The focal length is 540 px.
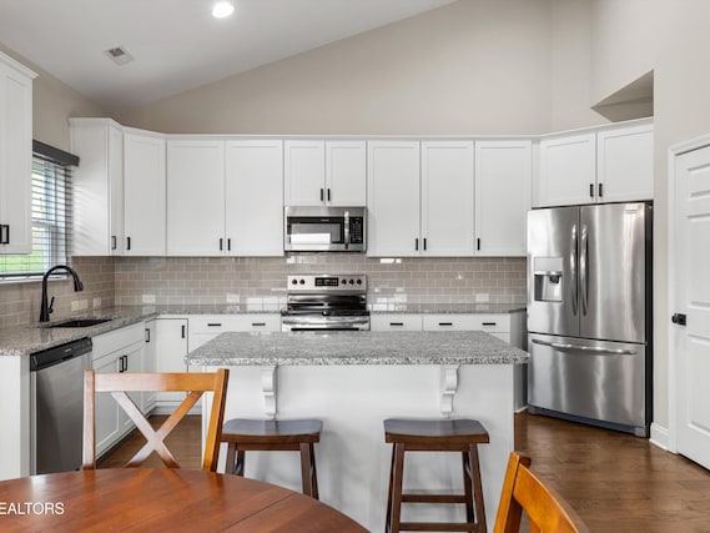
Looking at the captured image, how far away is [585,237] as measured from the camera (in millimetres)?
4296

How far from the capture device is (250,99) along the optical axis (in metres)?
5.26

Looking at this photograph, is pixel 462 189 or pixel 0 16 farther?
pixel 462 189

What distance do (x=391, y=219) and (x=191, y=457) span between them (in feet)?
8.57

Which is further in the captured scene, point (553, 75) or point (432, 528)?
point (553, 75)

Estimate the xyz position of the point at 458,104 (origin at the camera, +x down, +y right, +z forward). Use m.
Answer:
(-1.59, 1.02, 5.32)

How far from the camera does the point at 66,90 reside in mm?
4278

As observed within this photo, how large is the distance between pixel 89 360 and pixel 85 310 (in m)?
1.52

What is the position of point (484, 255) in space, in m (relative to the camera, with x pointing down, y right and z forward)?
(-0.10, 1.19, 4.97)

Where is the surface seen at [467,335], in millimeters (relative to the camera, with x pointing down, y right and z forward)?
(365, 596, 2876)

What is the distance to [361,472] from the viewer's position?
2.44m

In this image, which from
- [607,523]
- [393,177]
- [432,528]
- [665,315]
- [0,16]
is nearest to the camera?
[432,528]

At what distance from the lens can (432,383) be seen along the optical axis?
246 centimetres

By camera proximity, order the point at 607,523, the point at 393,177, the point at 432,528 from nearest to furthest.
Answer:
the point at 432,528 → the point at 607,523 → the point at 393,177

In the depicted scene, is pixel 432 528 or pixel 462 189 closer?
pixel 432 528

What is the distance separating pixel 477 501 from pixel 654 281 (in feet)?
8.61

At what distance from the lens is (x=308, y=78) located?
17.4 ft

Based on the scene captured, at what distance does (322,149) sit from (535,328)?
2.45m

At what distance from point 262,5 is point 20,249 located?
248cm

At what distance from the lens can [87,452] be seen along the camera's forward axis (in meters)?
1.63

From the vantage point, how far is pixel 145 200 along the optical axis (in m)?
4.72

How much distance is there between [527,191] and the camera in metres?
4.95

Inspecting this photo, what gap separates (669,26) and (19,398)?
459cm
